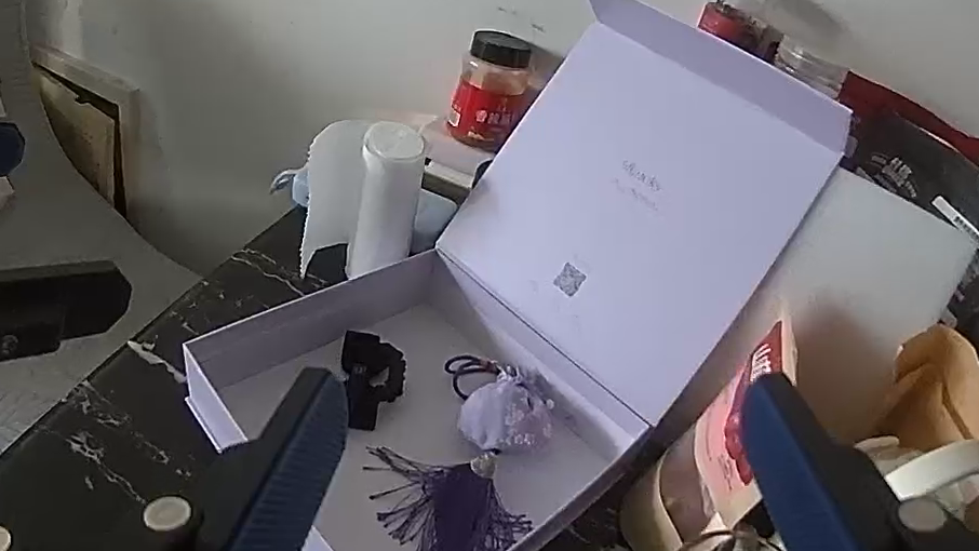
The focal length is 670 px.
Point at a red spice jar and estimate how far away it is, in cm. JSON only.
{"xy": [488, 99], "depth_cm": 65.0}
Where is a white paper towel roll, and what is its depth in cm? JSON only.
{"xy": [380, 240], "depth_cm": 53.1}
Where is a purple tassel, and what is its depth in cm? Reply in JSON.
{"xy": [452, 513], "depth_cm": 39.1}
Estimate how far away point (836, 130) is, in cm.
40.6
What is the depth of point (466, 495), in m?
0.40
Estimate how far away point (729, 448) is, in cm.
34.6
